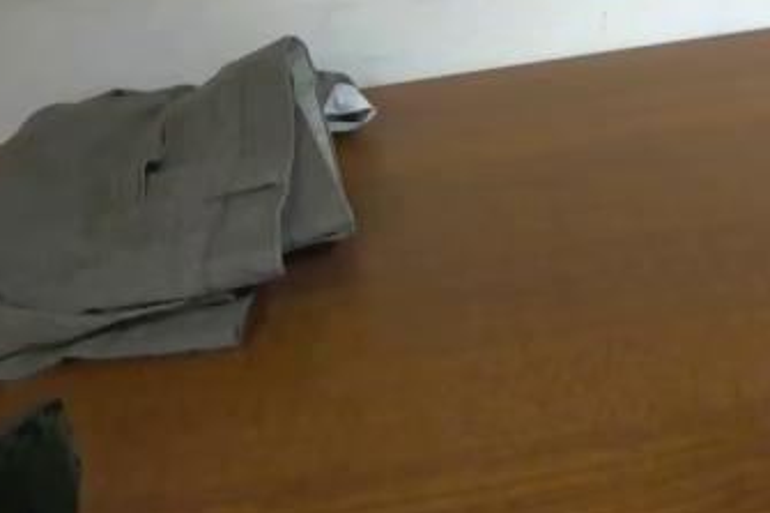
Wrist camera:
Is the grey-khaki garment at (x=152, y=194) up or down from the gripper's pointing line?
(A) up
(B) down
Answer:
(B) down
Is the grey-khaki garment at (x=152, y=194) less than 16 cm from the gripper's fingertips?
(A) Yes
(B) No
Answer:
(B) No
